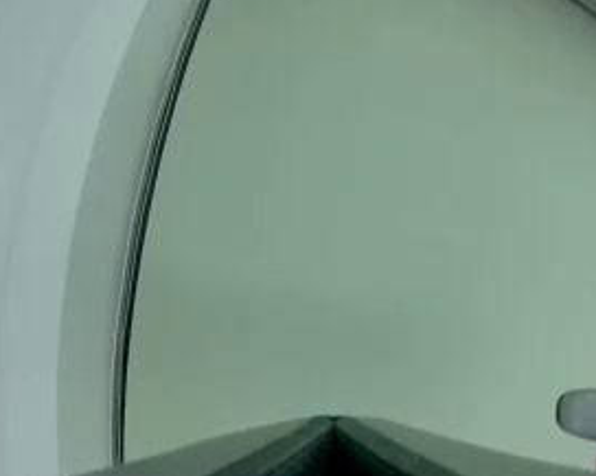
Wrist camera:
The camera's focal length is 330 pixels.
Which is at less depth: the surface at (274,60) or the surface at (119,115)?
The surface at (119,115).
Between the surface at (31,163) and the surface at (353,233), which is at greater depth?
The surface at (353,233).
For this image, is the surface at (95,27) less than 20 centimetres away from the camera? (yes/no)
No.
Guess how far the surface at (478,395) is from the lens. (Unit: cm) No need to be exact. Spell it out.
Sixty-one centimetres.
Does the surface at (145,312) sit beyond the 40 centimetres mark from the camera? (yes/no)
Yes.
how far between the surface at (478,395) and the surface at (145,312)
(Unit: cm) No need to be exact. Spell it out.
Seventy centimetres.
